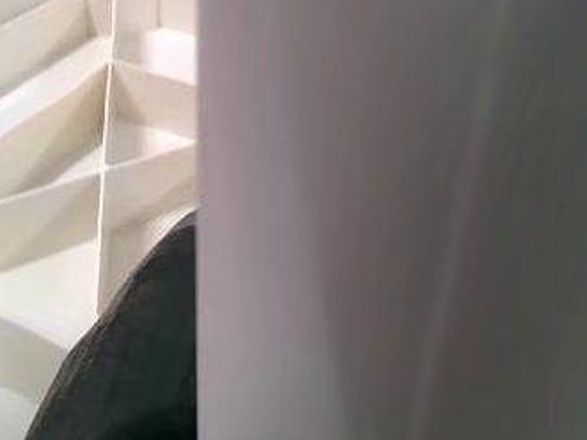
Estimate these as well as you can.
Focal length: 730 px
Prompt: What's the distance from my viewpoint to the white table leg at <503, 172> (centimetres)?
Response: 4.7 cm

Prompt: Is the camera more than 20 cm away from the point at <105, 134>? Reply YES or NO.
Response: YES

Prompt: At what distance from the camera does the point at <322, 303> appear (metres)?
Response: 0.054 m

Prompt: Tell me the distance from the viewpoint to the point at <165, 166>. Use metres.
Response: 0.314 m

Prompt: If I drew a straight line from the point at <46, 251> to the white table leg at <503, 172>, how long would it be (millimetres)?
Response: 256 mm

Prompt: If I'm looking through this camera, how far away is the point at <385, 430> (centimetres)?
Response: 5.7 cm

